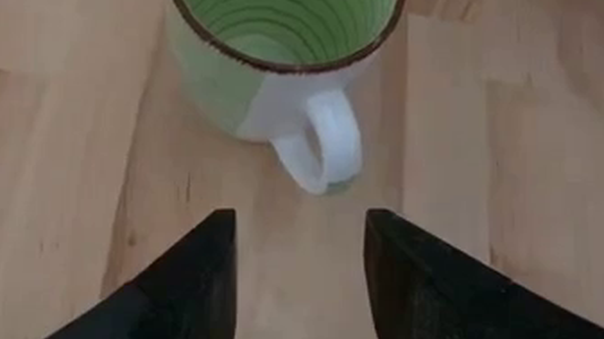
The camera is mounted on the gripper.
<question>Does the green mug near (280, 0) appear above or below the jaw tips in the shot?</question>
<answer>Above</answer>
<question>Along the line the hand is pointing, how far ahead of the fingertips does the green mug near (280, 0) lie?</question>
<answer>Approx. 7.1 inches</answer>
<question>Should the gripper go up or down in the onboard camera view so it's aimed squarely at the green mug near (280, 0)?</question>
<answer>Up</answer>
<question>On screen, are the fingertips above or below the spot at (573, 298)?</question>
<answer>Above</answer>
